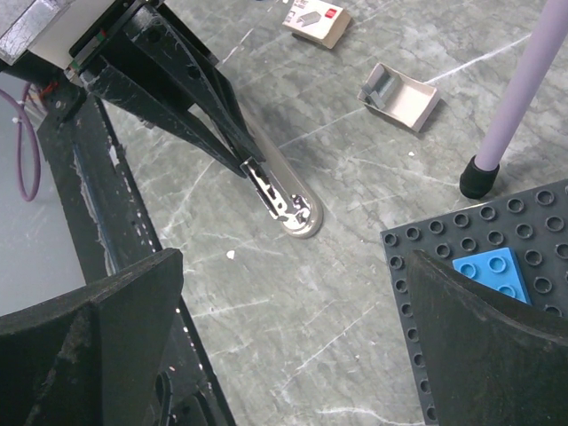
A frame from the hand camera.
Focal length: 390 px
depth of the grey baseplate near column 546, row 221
22.1cm.
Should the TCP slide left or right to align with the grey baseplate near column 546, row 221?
Right.
